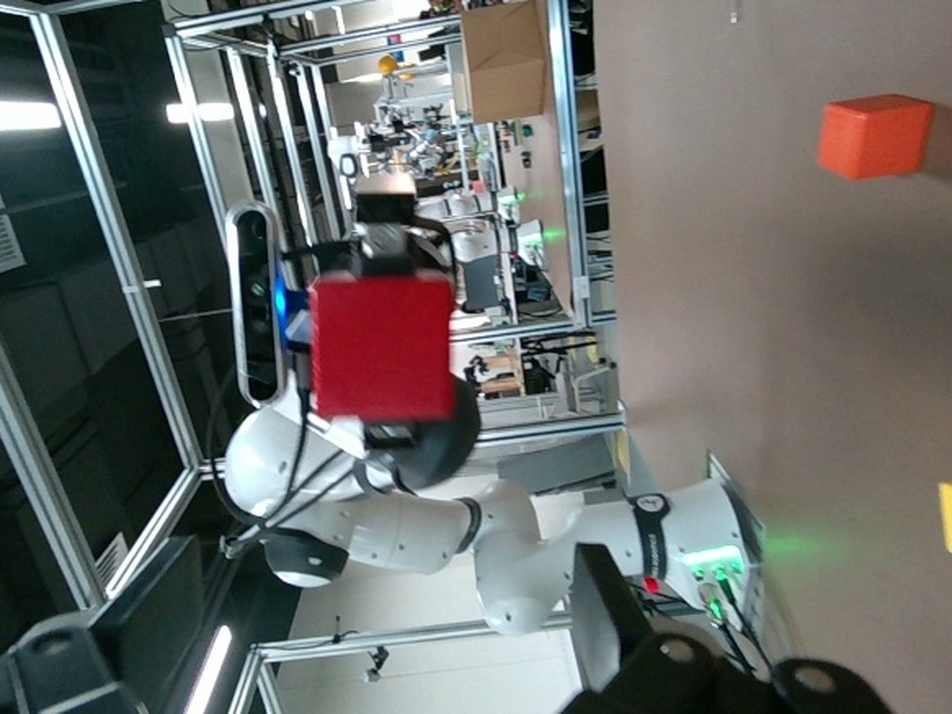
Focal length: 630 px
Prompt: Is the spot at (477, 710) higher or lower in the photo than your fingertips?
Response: Lower.

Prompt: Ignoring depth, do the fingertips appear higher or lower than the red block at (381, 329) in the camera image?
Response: Lower.

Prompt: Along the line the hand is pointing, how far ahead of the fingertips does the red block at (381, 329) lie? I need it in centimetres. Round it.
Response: 13 centimetres.

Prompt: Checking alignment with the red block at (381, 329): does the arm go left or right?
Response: Left.

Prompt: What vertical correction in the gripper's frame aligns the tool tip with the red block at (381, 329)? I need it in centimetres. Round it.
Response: Up by 4 centimetres.

